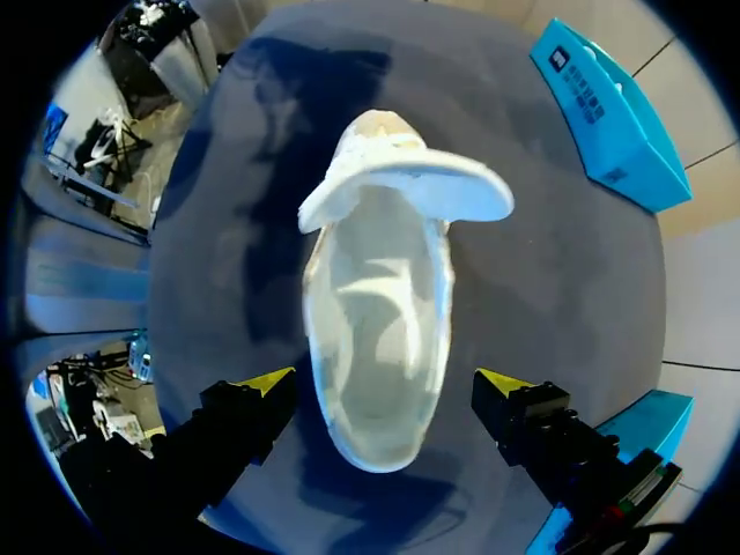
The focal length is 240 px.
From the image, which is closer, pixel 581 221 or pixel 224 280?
pixel 224 280

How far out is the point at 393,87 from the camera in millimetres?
251

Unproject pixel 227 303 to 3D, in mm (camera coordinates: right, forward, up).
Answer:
(-168, 219, -20)

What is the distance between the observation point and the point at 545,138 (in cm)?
26.1

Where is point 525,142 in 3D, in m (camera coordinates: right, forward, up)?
(0.195, 0.257, 0.198)

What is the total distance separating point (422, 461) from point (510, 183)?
0.34 metres

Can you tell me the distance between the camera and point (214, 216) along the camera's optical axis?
224 mm

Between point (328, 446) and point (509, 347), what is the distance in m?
0.22

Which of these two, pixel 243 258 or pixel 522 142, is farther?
pixel 522 142

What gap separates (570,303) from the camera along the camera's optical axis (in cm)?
24.2

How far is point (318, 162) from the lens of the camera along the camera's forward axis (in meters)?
0.24

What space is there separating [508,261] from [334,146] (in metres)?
0.23

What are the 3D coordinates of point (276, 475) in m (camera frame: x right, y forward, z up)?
(-0.132, 0.205, -0.232)

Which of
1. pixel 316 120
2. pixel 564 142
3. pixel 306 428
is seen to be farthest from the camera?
pixel 564 142

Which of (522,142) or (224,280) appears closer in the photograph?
(224,280)

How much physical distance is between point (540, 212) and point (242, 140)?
0.39 metres

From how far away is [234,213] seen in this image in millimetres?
226

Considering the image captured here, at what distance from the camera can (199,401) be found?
206 millimetres

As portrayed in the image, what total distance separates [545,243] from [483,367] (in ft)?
0.54

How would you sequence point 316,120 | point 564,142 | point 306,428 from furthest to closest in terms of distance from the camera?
point 564,142
point 316,120
point 306,428

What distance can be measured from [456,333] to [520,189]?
19.2 cm

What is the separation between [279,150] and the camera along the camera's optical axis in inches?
9.23

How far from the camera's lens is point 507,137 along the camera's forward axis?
0.26 metres
